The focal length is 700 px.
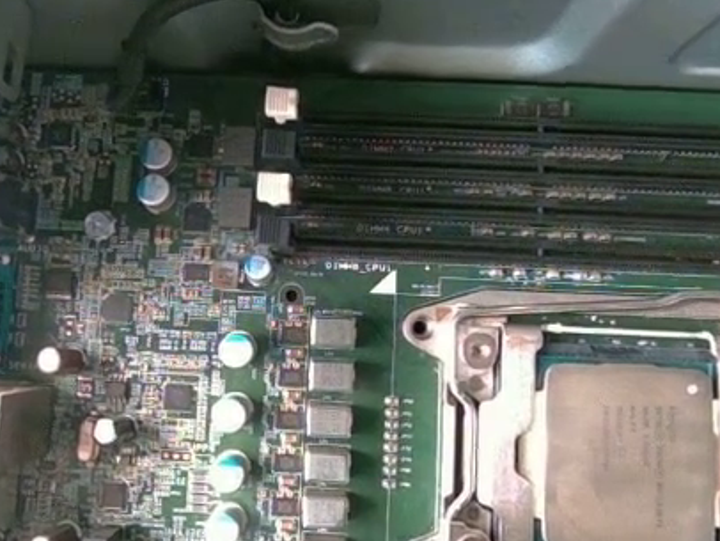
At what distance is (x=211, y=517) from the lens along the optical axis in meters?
0.161

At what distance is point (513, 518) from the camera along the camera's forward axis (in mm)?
164

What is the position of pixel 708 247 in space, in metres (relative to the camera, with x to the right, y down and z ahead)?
(0.085, -0.006, 0.177)

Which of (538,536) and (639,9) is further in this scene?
(538,536)

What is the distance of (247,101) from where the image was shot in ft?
0.584

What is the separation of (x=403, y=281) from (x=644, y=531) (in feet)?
0.257

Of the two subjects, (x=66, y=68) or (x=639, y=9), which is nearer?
(x=639, y=9)

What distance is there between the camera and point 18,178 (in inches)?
6.80

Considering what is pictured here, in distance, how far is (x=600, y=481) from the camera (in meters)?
0.165

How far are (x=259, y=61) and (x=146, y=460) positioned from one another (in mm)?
103

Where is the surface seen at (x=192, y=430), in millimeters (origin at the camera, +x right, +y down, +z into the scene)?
(-41, 39, 170)

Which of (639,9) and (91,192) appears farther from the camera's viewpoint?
(91,192)

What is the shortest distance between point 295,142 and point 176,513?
93mm

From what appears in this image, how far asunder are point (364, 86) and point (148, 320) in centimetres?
8.1

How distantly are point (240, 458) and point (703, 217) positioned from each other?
127 millimetres

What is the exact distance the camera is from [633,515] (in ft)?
0.539

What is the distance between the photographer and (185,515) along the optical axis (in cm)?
16.8

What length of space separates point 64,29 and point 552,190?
0.405ft

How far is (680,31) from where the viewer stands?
153 mm

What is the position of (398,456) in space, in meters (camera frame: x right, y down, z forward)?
(0.009, 0.045, 0.171)

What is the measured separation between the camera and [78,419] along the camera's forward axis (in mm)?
169
